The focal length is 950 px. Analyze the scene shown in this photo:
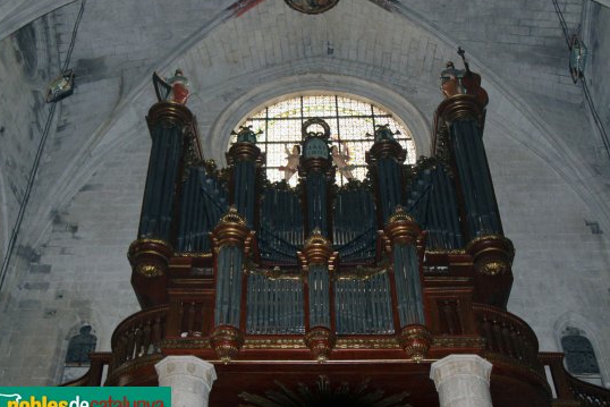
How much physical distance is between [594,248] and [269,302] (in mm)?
6948

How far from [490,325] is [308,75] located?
932 centimetres

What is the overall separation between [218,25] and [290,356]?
30.7ft

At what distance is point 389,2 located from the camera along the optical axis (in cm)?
1789

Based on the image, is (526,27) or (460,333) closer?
(460,333)

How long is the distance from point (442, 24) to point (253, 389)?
386 inches

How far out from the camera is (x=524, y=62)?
710 inches

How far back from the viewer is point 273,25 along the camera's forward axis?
18.8 meters

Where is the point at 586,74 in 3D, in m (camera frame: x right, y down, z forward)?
(5.19, -2.38, 17.59)

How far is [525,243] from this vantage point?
613 inches

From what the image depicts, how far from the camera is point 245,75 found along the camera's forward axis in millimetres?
19088

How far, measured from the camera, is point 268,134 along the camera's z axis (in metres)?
18.2

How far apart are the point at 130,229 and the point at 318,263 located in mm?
5743

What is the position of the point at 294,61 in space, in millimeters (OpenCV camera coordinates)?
(-218, -2873, 19355)

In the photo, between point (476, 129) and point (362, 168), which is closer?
point (476, 129)

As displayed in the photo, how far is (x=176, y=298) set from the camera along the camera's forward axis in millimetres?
10899

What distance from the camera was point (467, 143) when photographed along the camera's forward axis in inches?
557

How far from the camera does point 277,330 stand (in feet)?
34.6

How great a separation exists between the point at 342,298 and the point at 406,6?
28.2 feet

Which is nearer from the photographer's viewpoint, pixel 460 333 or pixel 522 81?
pixel 460 333

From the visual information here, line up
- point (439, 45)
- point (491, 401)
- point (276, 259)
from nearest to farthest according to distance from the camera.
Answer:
point (491, 401) → point (276, 259) → point (439, 45)

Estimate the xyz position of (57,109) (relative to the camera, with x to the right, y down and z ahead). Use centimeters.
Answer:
(-462, -176, 1782)

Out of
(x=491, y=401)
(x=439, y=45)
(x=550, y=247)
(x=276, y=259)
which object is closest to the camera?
(x=491, y=401)
